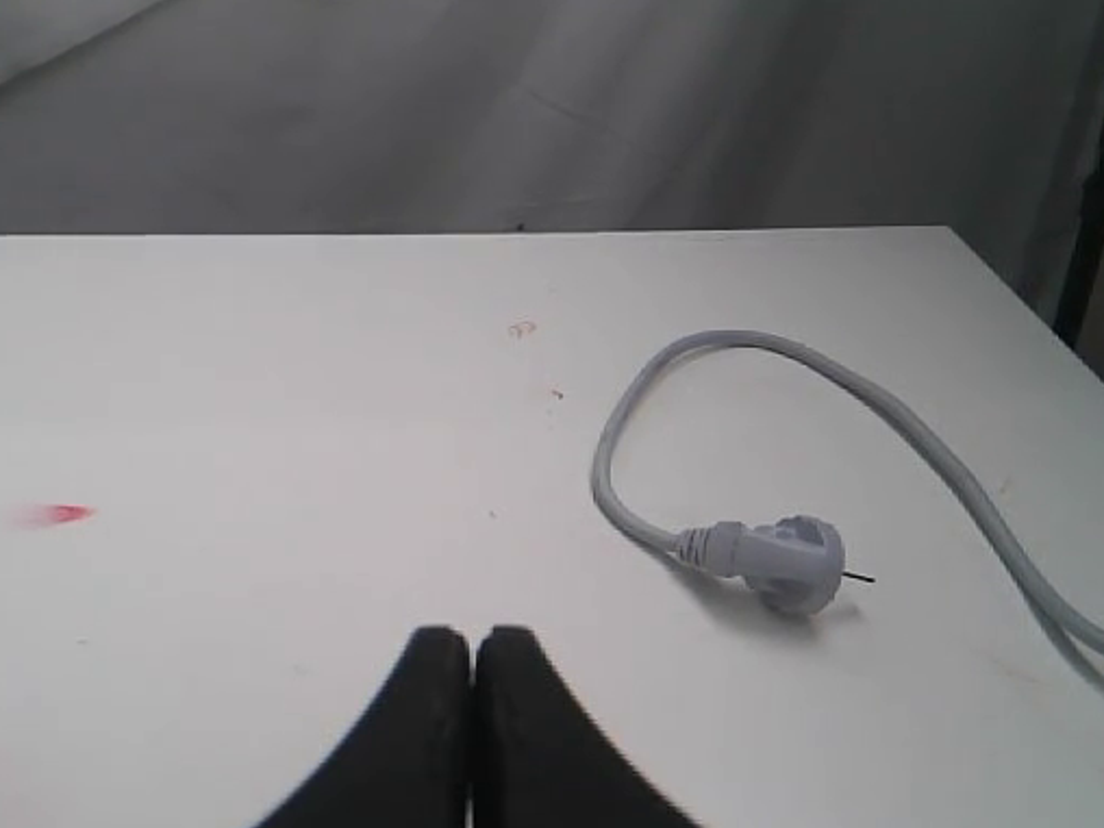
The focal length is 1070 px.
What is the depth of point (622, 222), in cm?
97.7
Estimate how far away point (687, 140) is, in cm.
93.8
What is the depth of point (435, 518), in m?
0.437
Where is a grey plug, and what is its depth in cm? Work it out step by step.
Position in the image: (789, 559)
Edge pixels: (687, 565), (844, 565)
Size in pixels = 844 − 687 = 157 px
Physical size ≈ 5.5 cm
Depth = focal length × physical size / size in pixels = 1070 × 5.5 / 157 = 37.5 cm
